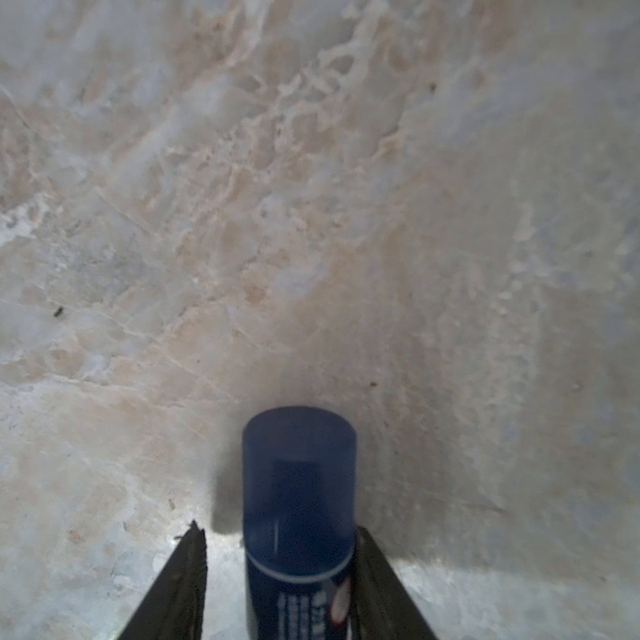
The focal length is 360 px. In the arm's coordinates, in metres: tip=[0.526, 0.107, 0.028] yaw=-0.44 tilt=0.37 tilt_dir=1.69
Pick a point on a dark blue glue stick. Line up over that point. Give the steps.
Dark blue glue stick: at (278, 498)
Going straight down, the gripper lands at: (271, 551)
Error right in the picture: about 0.005 m
Error up in the picture: about 0.023 m
Picture right, in the arm's axes = (cos(yaw), sin(yaw)) = (cos(-0.44), sin(-0.44)) = (0.905, -0.426)
Picture up, in the arm's axes = (-sin(yaw), cos(yaw)) = (0.426, 0.905)
Move = error right * picture right + error up * picture up = 0.005 * (0.905, -0.426) + 0.023 * (0.426, 0.905) = (0.014, 0.019) m
New position = tip + move = (0.526, 0.107) + (0.014, 0.019) = (0.540, 0.126) m
Distance to move = sqrt(0.014^2 + 0.019^2) = 0.024 m
Already lined up (within 0.02 m)? 0.024 >= 0.02, so no
